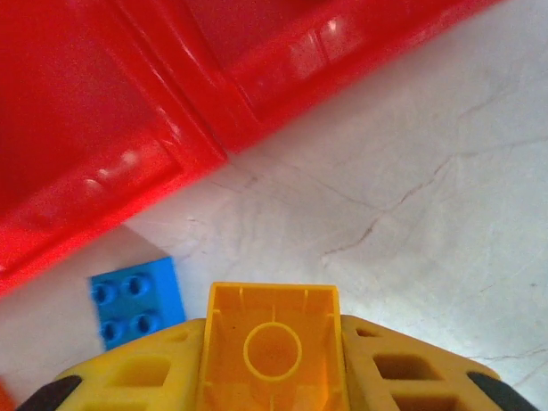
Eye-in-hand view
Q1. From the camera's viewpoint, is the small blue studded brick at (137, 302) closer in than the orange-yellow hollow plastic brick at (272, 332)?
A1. nope

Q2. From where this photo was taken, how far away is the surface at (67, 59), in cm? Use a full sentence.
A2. The z-distance from the camera to the surface at (67, 59) is 17.1 centimetres.

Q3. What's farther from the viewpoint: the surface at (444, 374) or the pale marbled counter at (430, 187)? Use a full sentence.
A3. Of the surface at (444, 374) and the pale marbled counter at (430, 187), the one farther from the camera is the pale marbled counter at (430, 187).

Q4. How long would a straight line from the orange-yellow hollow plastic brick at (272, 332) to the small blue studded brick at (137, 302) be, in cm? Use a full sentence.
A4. The distance of the orange-yellow hollow plastic brick at (272, 332) from the small blue studded brick at (137, 302) is about 8.8 centimetres.

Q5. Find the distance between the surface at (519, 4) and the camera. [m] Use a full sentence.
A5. The camera is separated from the surface at (519, 4) by 0.141 metres.

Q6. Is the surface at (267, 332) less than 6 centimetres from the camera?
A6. nope

